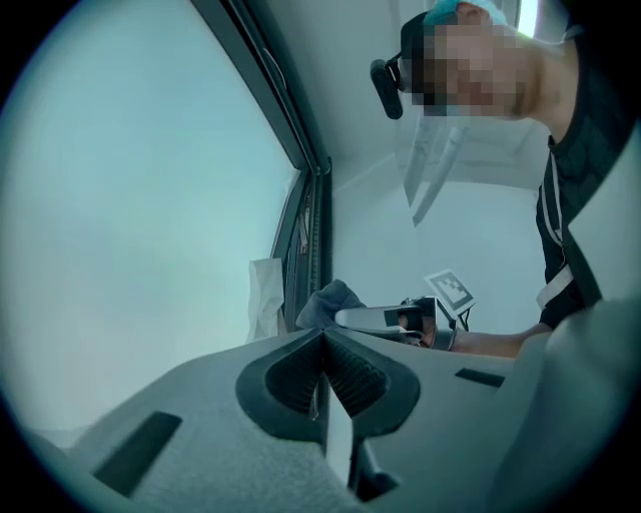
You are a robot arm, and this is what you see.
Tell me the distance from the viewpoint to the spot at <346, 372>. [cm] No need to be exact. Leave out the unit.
8

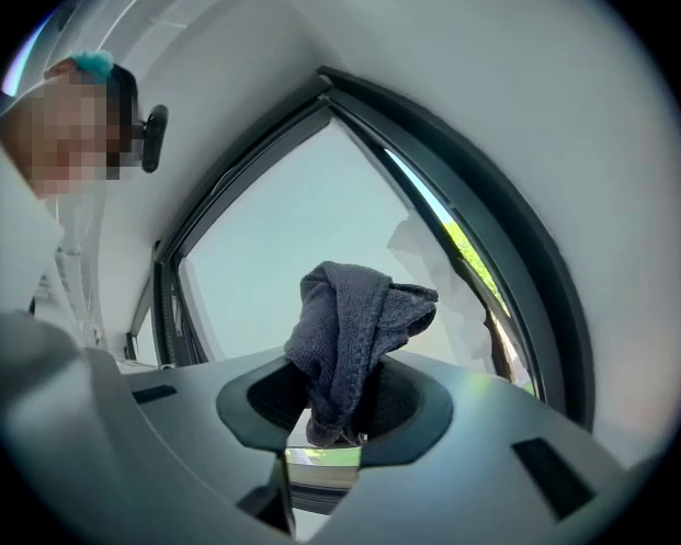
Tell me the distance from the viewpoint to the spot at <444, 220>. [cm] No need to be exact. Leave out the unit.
25

